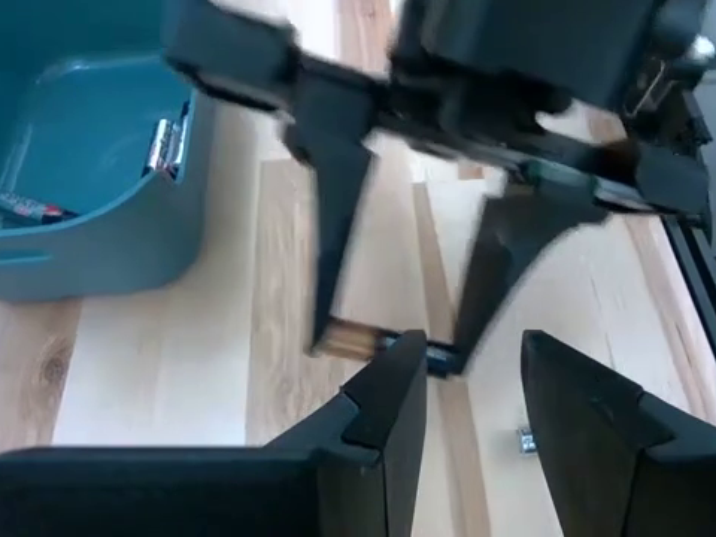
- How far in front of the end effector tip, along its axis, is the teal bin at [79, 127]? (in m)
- about 0.216 metres
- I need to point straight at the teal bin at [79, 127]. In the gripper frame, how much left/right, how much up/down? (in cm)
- 22.9 centimetres left, then 3.9 centimetres up
